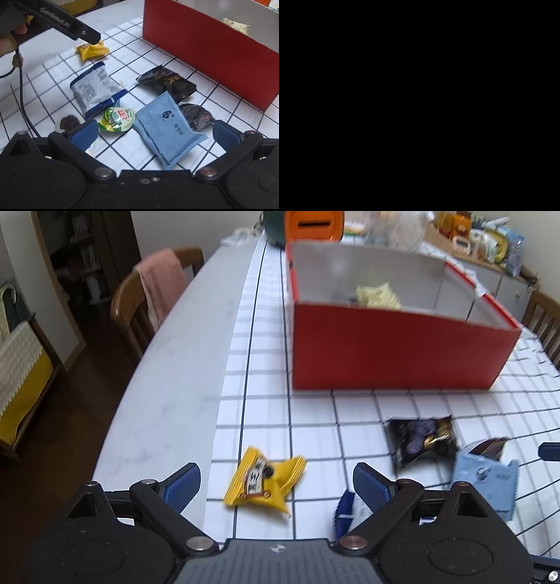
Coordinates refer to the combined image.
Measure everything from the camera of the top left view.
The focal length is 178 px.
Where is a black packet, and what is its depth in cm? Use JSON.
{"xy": [168, 83], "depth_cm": 23.8}
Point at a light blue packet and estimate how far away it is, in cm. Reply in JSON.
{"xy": [168, 129], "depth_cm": 19.2}
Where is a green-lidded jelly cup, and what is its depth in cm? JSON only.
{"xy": [117, 119], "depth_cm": 20.9}
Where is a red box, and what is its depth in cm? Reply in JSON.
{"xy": [220, 56], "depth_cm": 26.1}
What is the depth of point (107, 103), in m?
0.22
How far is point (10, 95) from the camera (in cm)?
22.8
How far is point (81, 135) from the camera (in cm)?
9.8
